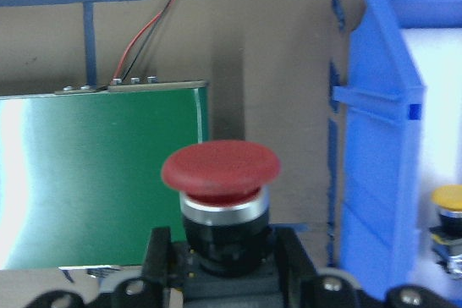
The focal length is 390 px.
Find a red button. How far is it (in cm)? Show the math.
Location: (218, 172)
Edges: (162, 173), (278, 173)
Span in pixels = 278 - 162 = 116 px
True span ≈ 4.1 cm
Distance = focal length * true span / span in pixels = 390 * 4.1 / 116 = 13.8 cm
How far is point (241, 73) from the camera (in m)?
0.384
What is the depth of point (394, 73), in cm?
26.9
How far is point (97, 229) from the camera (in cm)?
33.4
